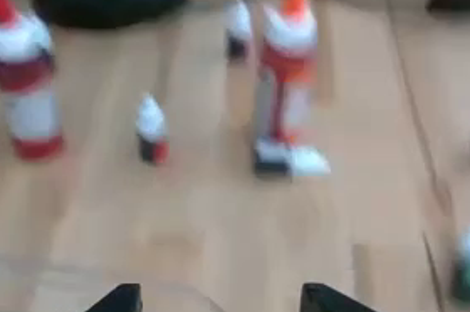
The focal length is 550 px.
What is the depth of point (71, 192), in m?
0.359
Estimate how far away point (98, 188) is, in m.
0.359
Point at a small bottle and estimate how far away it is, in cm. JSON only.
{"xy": [151, 128], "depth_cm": 35.1}
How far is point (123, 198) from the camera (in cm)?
35.4
